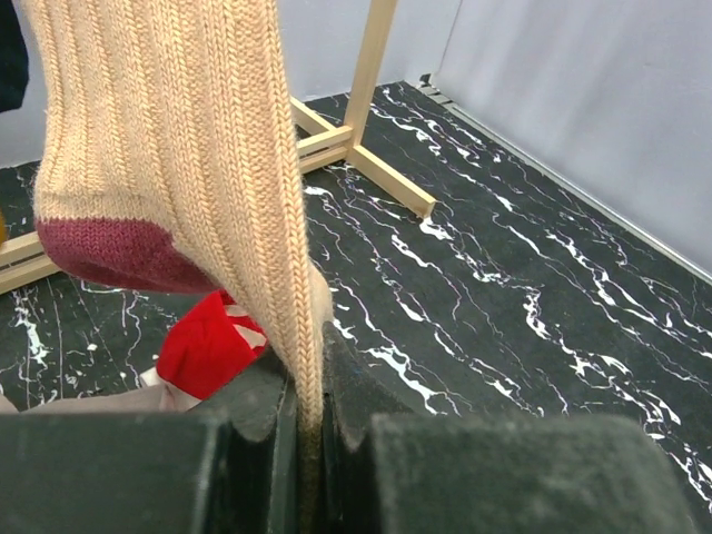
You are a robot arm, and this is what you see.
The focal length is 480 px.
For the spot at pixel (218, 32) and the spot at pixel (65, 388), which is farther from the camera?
the spot at pixel (65, 388)
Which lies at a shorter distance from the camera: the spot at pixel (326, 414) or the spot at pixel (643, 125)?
the spot at pixel (326, 414)
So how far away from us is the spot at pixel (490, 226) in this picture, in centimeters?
57.5 centimetres
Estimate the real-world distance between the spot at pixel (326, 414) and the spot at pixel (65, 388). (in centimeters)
32.1 centimetres
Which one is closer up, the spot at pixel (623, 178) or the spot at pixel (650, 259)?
the spot at pixel (650, 259)
